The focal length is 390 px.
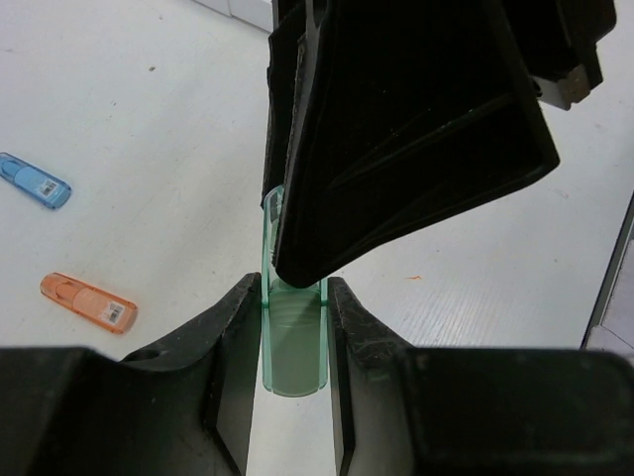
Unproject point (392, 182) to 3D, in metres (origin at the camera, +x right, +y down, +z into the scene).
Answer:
(0.023, -0.016, 0.105)

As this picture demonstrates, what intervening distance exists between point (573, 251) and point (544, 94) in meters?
0.30

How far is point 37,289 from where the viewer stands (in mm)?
329

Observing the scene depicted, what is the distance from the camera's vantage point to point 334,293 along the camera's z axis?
0.12m

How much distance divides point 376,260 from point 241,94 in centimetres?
21.9

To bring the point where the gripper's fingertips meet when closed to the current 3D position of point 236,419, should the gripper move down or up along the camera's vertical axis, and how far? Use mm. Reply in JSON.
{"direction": "down", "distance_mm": 31}

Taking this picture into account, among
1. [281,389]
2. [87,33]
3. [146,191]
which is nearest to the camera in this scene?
[281,389]

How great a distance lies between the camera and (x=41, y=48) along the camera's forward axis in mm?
422

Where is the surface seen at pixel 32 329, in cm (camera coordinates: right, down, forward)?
(-22.9, 7.3, 31.7)

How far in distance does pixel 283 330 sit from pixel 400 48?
0.10 meters

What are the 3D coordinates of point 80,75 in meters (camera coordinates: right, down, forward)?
(-0.243, -0.176, 0.408)

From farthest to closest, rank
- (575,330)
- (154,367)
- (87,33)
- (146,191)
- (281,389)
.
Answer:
(87,33) > (146,191) > (575,330) > (281,389) > (154,367)

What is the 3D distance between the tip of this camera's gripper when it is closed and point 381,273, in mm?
197

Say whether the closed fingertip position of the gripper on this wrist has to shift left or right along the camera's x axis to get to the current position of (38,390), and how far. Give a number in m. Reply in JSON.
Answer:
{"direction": "left", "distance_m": 0.019}

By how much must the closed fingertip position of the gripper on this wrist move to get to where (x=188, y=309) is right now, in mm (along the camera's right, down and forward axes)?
(-95, 40, 174)

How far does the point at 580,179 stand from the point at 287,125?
1.158 feet

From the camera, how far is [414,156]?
100 mm

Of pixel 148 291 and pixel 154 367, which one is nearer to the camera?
pixel 154 367

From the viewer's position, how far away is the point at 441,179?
106 mm

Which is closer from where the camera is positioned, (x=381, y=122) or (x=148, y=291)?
(x=381, y=122)

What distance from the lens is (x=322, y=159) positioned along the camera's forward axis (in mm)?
99

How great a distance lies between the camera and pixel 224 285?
0.33 meters

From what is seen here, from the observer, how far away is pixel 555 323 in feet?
1.04

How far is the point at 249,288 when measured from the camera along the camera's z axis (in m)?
0.13

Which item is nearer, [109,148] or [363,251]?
[363,251]

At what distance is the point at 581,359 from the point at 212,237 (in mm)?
331

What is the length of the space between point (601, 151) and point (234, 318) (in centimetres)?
42.4
